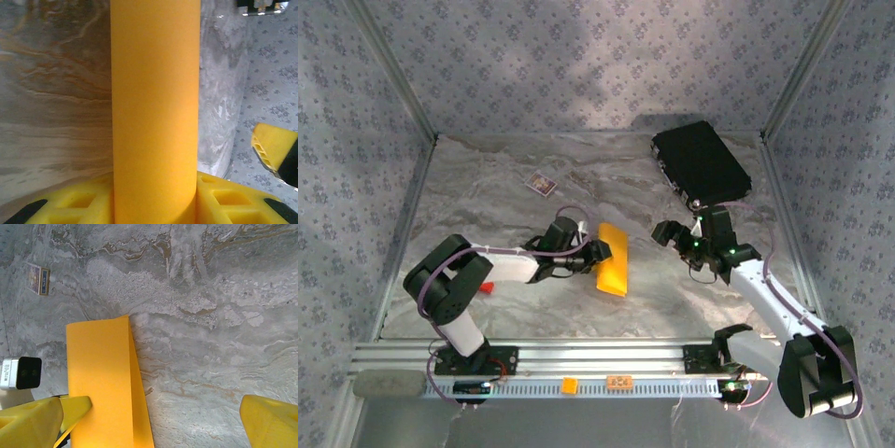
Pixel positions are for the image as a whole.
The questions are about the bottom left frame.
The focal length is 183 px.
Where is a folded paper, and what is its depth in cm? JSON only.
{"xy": [100, 378], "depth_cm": 21.9}
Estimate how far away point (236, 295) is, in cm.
15.6
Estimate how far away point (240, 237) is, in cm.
15.1
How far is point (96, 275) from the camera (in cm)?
28.5
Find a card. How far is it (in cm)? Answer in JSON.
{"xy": [39, 279], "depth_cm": 38.6}
